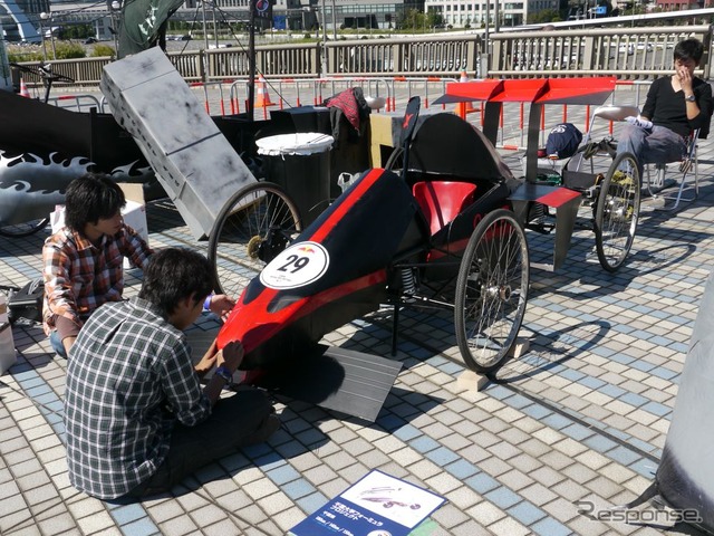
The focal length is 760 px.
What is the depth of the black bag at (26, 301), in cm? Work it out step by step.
Endpoints: (36, 279), (35, 321)
Actual size ≈ 31.4 cm
Size in the image = √((36 - 35)² + (321 - 279)²) = 42 px
Distance = focal length · actual size / size in the image = 760 · 31.4 / 42 = 568.2 cm
